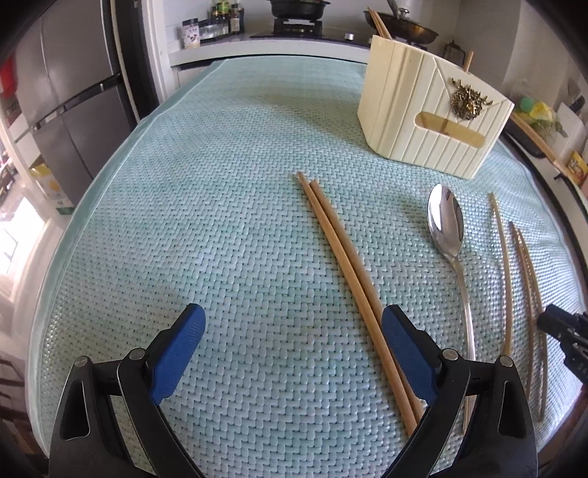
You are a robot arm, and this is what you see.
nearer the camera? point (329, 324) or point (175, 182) point (329, 324)
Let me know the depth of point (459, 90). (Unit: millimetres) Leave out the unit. 131
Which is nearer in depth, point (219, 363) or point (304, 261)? point (219, 363)
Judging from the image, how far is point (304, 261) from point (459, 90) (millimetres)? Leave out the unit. 214
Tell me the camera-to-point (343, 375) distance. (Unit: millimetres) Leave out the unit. 111
